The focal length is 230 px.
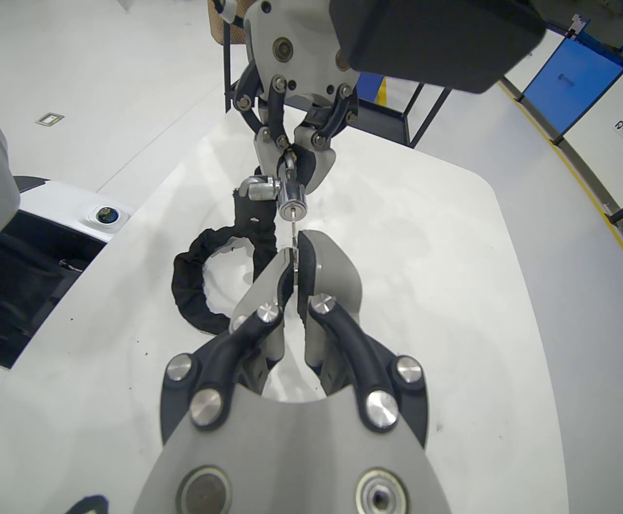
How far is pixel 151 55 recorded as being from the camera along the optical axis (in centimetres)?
176.9

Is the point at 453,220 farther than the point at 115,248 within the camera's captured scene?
Yes

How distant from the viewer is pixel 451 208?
44.3cm

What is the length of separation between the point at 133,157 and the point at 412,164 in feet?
4.26

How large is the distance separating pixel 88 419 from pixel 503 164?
3.36m

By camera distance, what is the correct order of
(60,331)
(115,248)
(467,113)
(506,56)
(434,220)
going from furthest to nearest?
1. (467,113)
2. (434,220)
3. (115,248)
4. (60,331)
5. (506,56)

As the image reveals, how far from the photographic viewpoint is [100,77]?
4.792 ft

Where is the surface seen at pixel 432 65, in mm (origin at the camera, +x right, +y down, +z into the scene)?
(41, -58, 69)

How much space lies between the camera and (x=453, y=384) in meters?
0.26

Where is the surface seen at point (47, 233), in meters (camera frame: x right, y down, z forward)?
(-0.601, -0.035, 0.504)

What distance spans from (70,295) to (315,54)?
30.7 centimetres

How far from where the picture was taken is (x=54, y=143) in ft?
3.50

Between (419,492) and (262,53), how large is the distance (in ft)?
0.59

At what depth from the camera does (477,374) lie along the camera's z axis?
10.73 inches

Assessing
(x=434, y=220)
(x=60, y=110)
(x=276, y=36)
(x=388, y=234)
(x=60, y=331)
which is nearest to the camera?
(x=276, y=36)

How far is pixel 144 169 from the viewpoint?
42.35 inches

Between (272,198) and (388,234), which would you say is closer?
(272,198)

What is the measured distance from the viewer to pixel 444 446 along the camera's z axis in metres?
0.22

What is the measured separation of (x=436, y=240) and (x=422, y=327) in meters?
0.17

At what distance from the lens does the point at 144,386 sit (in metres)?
0.20

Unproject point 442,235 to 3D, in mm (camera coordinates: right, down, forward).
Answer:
(244, -23, 396)

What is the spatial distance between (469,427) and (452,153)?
2.53 metres

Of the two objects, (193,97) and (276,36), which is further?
(193,97)
